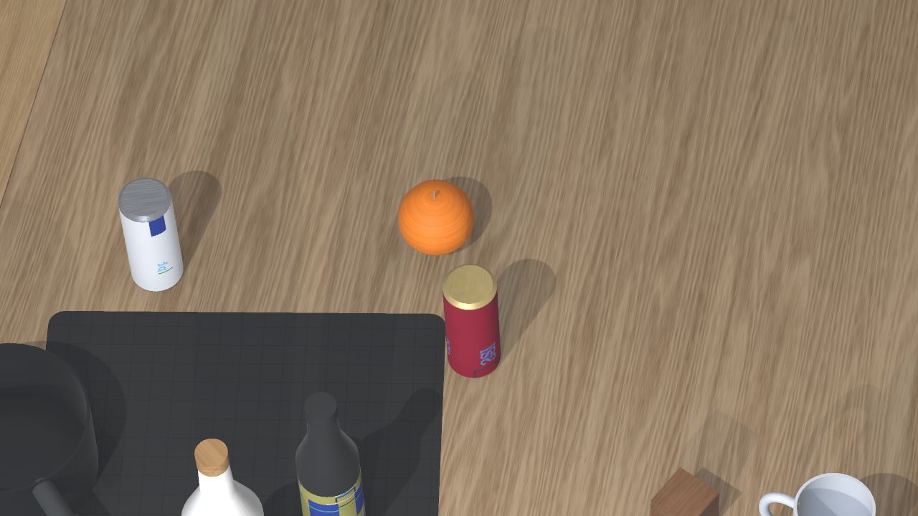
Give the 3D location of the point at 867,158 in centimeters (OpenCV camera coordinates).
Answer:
(41.9, -10.2, 409.7)

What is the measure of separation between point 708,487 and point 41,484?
63.7 cm

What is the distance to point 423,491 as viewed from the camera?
3898 mm

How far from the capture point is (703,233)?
159.56 inches

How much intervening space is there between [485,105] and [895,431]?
1.867ft

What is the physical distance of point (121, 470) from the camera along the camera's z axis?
392.4 cm

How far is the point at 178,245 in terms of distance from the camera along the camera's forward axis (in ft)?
13.136

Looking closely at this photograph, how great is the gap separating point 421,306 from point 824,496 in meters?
0.473

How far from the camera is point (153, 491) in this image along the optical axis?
3.909 meters

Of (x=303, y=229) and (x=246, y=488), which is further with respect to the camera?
(x=303, y=229)

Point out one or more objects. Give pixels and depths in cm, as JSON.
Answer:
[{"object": "can", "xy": [150, 234], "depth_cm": 394.9}]

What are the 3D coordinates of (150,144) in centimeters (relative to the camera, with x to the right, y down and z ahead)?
(-31.9, -11.8, 414.0)

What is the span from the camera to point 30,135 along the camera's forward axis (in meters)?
4.152

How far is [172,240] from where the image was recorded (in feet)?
13.058

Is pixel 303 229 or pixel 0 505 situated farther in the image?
pixel 303 229

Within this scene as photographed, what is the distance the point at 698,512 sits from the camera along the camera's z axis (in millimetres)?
3819

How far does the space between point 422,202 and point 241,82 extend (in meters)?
0.290
